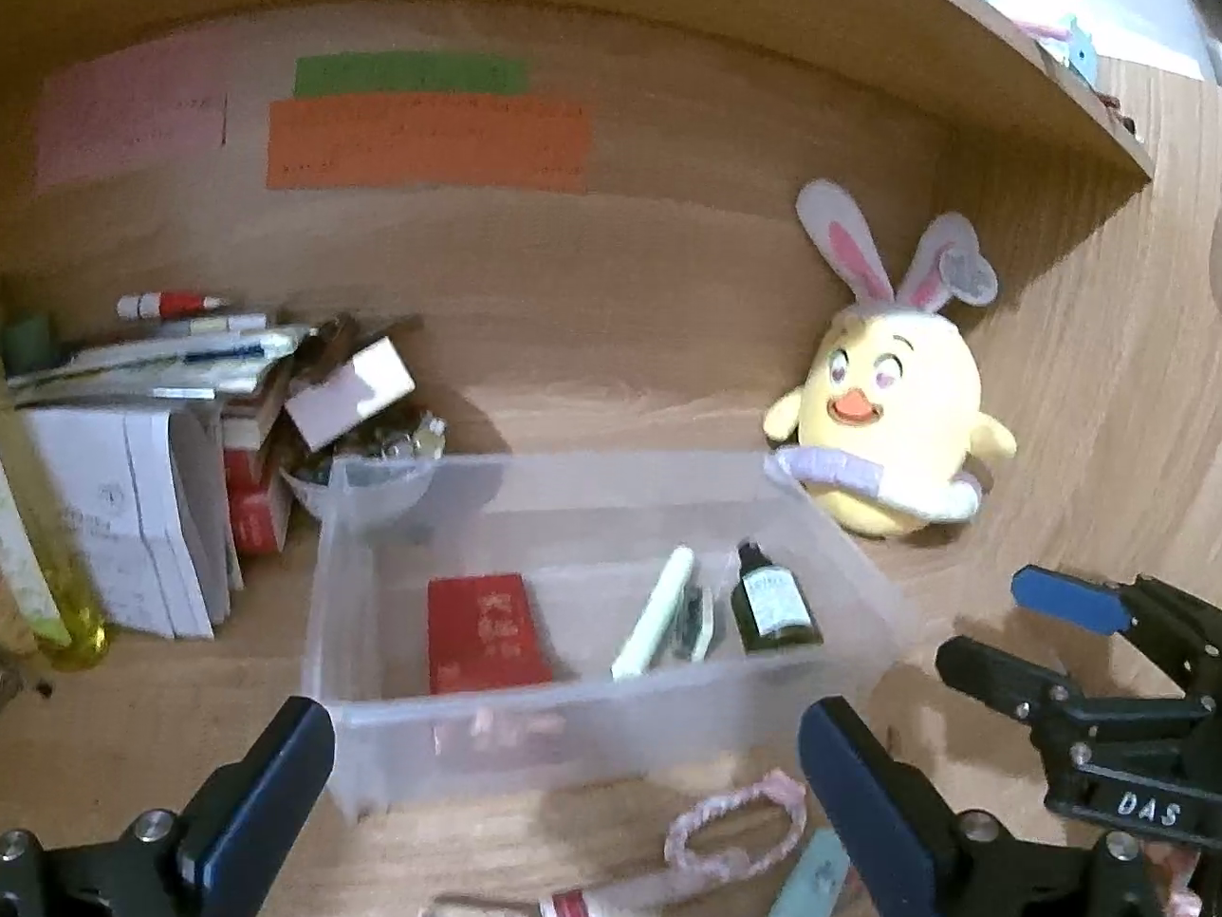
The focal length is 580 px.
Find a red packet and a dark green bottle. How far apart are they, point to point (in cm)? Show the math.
Red packet: pixel (485, 631), depth ≈ 29.3 cm
Dark green bottle: pixel (774, 603), depth ≈ 28.8 cm
Gap across the image ≈ 15.0 cm
Depth gap = 29.3 - 28.8 = 0.5 cm
Distance = sqrt(gap across the image^2 + depth gap^2) = sqrt(15.0^2 + 0.5^2) = 15.0 cm
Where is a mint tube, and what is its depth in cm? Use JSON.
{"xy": [801, 909], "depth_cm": 17.7}
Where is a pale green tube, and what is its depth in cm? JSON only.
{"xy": [654, 612], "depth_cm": 30.8}
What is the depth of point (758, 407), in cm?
48.2
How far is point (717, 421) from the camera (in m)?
0.482
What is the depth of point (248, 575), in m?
0.319
